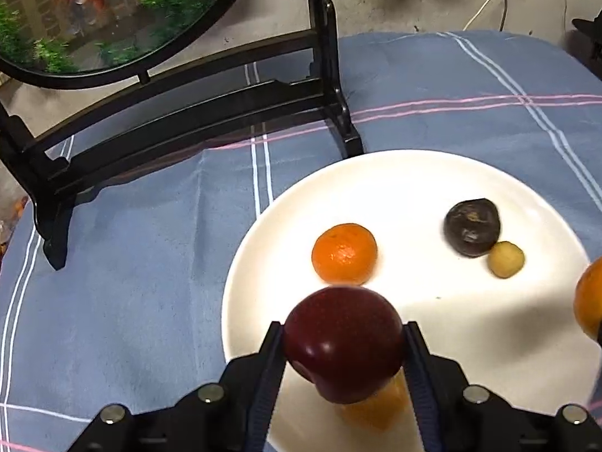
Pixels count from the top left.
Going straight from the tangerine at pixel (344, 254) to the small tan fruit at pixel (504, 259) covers 111 mm.
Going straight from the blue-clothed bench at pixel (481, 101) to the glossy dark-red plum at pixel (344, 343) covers 342 mm.
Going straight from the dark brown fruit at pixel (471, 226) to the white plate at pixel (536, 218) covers 60 mm.
